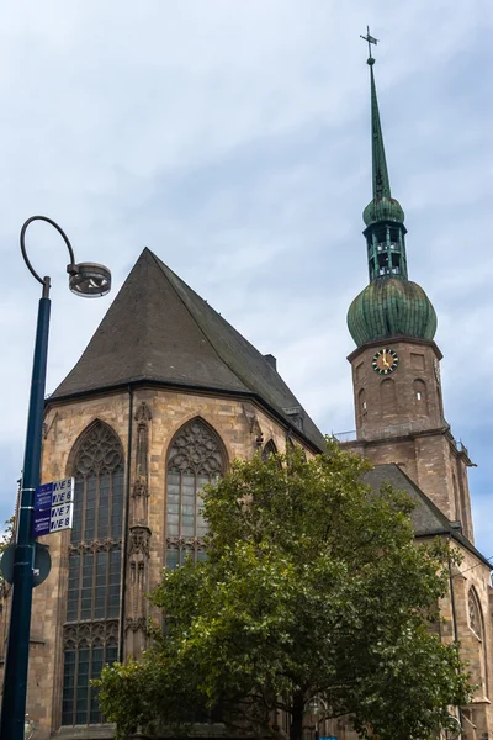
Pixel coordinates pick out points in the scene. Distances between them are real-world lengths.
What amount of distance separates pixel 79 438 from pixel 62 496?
16.2 metres

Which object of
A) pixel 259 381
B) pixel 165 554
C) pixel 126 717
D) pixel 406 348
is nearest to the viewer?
pixel 126 717

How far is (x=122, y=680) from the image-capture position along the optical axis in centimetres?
1877

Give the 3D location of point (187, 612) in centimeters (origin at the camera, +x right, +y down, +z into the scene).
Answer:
(-123, 509, 1977)

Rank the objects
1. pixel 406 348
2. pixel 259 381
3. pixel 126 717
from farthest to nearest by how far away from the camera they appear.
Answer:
pixel 406 348 > pixel 259 381 > pixel 126 717

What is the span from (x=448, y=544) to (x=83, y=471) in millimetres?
10396

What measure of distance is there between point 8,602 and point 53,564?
1.65 metres

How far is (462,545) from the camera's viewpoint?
35.6 m

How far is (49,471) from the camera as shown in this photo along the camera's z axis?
26438 millimetres

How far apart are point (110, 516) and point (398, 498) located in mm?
7941

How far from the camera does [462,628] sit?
3300cm

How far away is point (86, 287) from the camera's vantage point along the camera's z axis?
11.8m

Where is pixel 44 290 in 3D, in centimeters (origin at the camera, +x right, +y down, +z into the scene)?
(-248, -98, 1159)

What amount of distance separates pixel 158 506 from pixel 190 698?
6.90m

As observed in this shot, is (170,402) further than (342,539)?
Yes

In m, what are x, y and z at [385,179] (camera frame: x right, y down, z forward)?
(8.22, -11.29, 55.75)

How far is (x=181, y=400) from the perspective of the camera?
86.9 ft

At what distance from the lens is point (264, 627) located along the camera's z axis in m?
16.9

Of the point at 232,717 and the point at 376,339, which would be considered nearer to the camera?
the point at 232,717

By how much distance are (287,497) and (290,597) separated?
3.84m

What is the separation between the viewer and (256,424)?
88.6ft

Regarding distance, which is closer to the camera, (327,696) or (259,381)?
(327,696)

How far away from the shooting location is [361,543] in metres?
20.8
